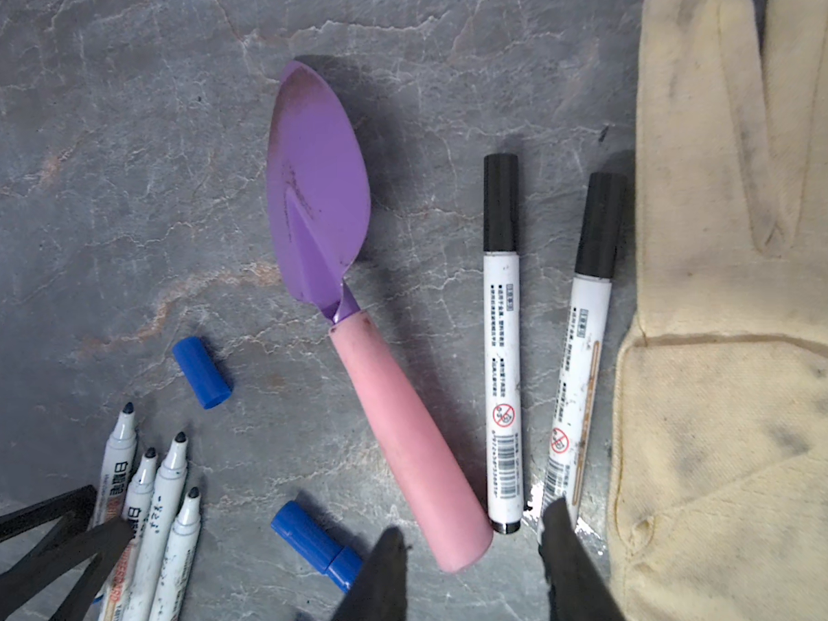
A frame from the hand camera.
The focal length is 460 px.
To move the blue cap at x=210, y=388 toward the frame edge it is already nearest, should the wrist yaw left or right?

right

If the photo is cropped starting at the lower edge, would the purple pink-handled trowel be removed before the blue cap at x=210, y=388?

no

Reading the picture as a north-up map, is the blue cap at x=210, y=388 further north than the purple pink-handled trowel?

no

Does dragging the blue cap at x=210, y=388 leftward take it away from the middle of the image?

yes

